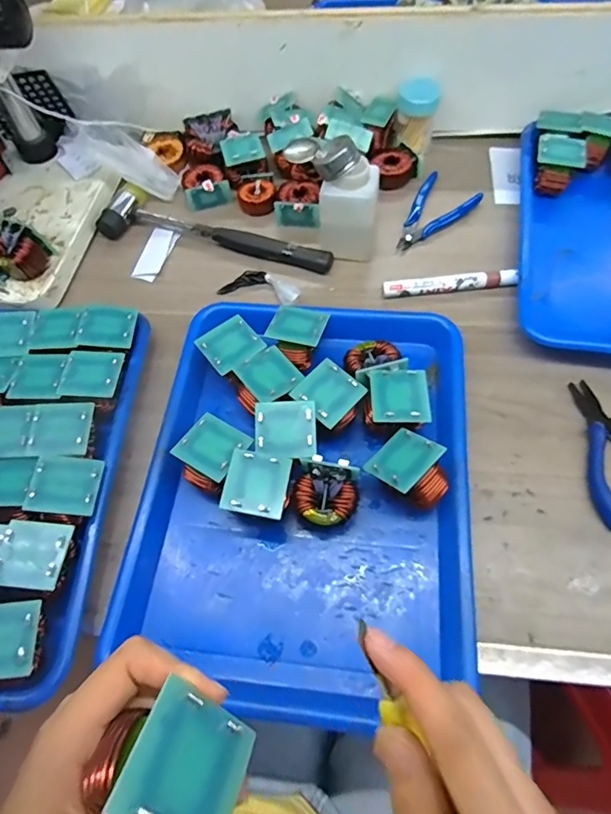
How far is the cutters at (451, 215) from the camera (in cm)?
54.4
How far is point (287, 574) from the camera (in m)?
0.363
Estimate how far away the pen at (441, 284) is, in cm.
49.1
